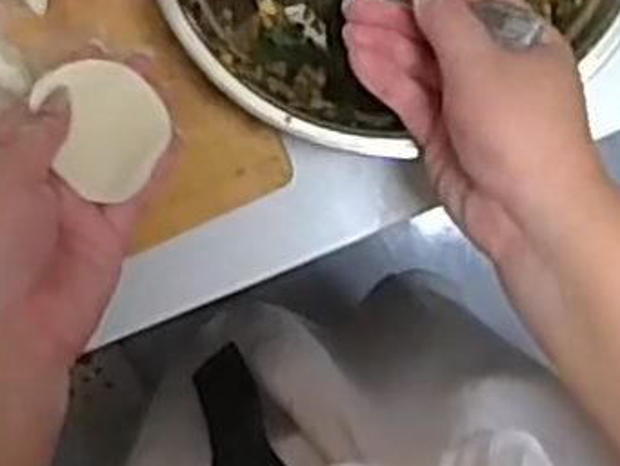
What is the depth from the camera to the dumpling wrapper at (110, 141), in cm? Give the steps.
Edge pixels: (101, 59), (101, 205)
True size parallel to the image plane: about 6.0 cm
Size in pixels = 205 - 59 = 146 px
Focal length: about 1160 px
Depth = focal length * true size / size in pixels = 1160 * 6.0 / 146 = 47.7 cm
